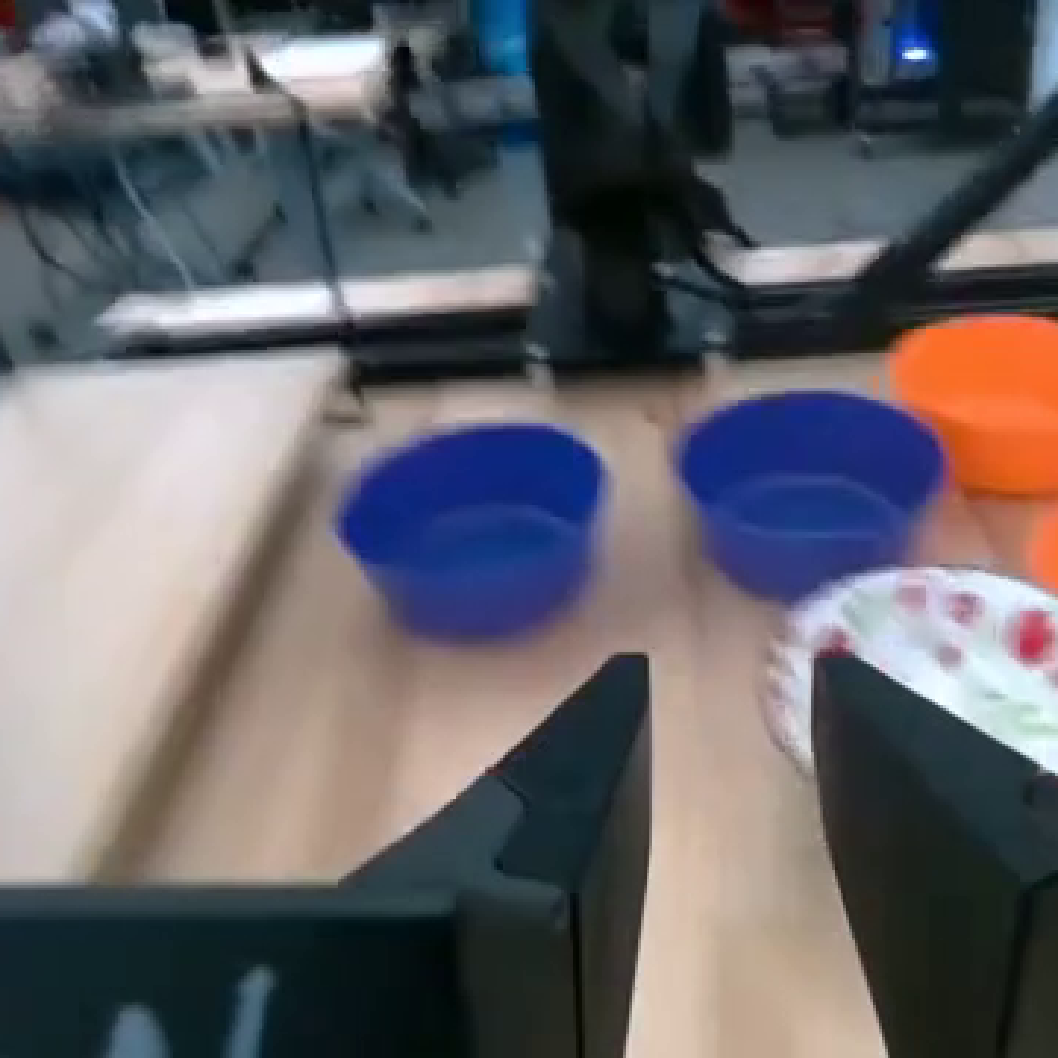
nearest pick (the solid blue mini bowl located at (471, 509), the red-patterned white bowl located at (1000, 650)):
red-patterned white bowl
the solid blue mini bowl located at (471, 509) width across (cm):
11.4
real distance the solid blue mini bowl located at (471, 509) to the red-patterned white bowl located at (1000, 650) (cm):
25.7
